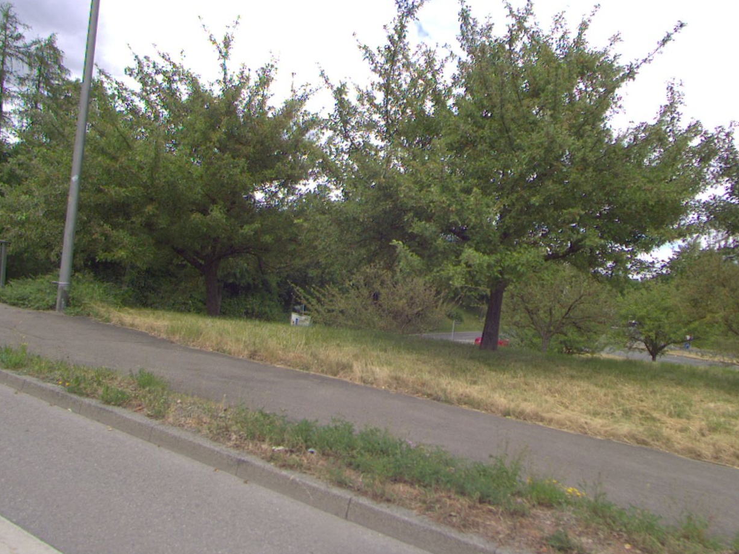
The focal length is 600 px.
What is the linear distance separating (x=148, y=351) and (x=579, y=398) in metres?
6.20

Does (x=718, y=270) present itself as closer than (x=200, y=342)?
No

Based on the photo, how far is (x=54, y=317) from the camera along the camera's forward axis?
10.4 m

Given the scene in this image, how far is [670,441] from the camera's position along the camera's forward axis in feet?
22.0

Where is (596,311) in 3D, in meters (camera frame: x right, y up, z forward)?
(8.84, -1.30, 23.09)

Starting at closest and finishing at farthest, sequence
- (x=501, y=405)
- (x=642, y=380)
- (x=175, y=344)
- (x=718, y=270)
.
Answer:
(x=501, y=405) < (x=175, y=344) < (x=642, y=380) < (x=718, y=270)

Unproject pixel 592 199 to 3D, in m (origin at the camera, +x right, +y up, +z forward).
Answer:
(3.73, 1.24, 9.92)

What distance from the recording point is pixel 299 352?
9292 mm

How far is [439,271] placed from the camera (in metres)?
9.19

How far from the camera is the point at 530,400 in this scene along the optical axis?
7883mm

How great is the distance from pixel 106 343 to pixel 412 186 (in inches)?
197

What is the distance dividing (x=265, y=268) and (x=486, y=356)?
9.49 metres

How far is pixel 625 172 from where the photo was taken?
30.6 ft

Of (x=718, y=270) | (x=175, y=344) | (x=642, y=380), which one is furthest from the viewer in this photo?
(x=718, y=270)

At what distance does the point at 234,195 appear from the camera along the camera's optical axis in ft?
45.6

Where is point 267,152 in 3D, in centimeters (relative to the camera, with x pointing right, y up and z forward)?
(-235, 275, 1389)

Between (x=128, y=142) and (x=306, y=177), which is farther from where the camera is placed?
(x=306, y=177)

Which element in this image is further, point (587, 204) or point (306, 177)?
point (306, 177)

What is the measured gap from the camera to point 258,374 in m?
7.90

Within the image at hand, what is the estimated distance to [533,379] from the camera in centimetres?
921

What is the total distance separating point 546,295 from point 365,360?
18.6m

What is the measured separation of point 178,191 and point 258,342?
5549 mm

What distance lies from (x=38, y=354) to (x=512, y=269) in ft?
21.7
